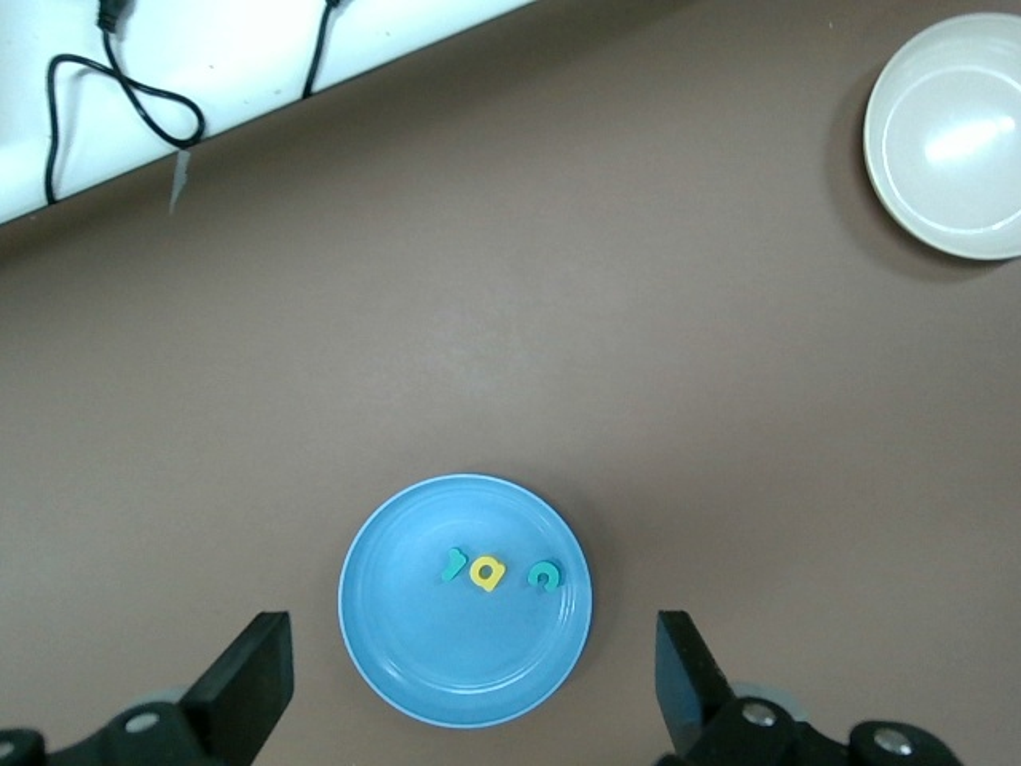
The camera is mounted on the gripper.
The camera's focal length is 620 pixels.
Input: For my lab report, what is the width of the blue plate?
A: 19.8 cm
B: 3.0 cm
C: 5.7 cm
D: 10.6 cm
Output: A
